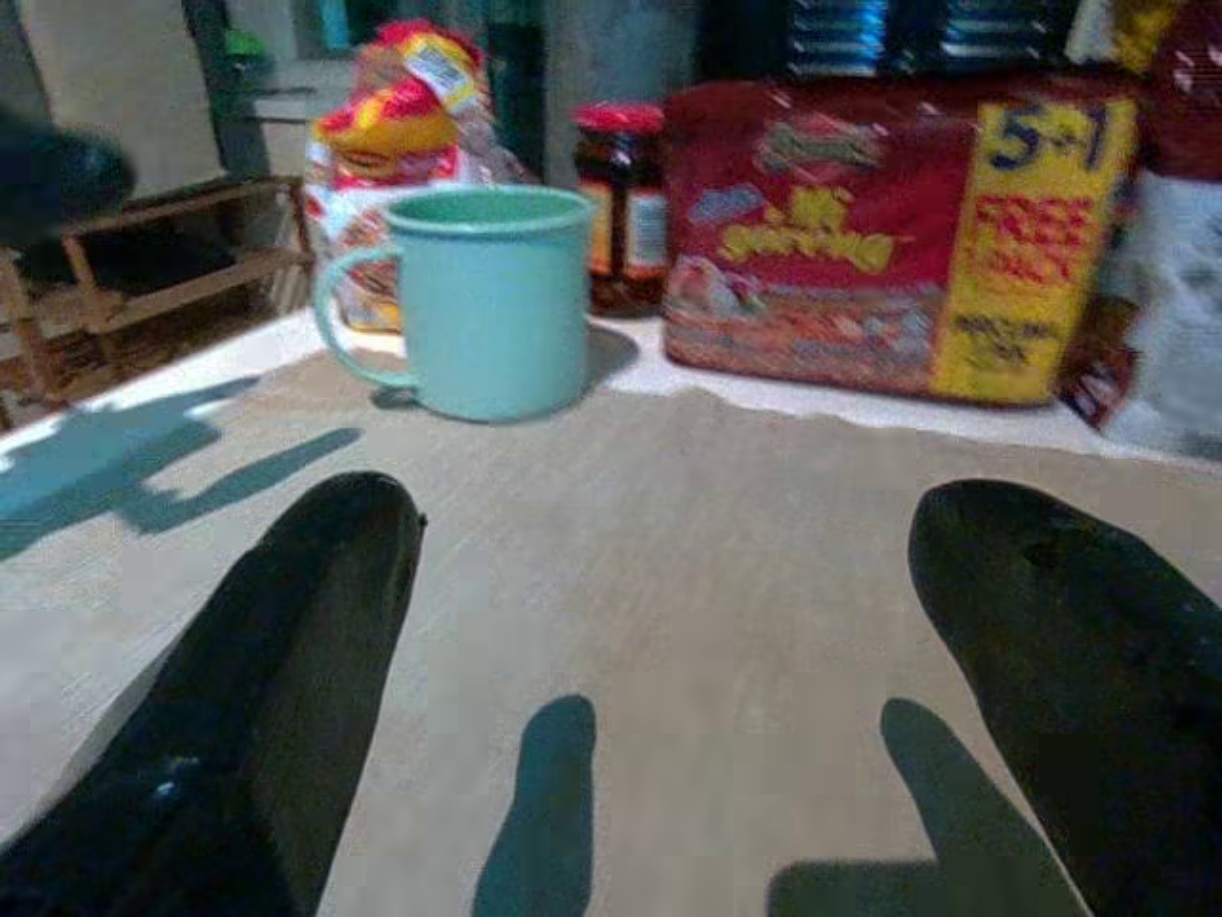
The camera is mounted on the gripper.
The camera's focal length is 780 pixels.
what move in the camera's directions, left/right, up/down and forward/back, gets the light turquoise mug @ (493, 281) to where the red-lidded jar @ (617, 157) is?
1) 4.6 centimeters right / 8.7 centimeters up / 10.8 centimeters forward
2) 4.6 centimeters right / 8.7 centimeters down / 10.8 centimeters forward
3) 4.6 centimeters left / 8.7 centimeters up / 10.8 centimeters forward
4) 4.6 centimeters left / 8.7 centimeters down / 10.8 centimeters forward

1)

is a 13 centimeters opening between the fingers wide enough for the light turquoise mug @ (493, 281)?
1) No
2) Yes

2)

